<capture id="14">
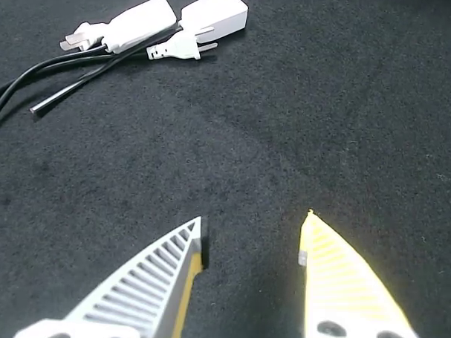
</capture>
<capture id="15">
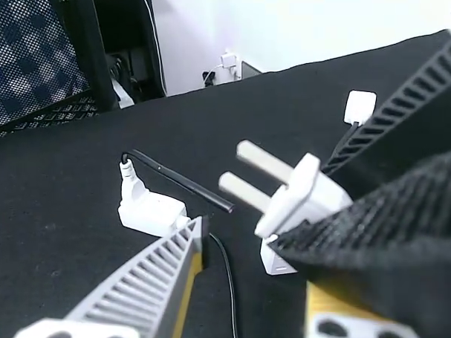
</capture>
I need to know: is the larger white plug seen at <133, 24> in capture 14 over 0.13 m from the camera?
yes
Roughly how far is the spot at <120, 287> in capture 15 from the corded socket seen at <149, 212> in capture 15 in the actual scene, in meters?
0.175 m
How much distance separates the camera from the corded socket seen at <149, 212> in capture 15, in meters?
0.263 m
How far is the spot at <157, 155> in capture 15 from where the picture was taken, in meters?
0.356 m
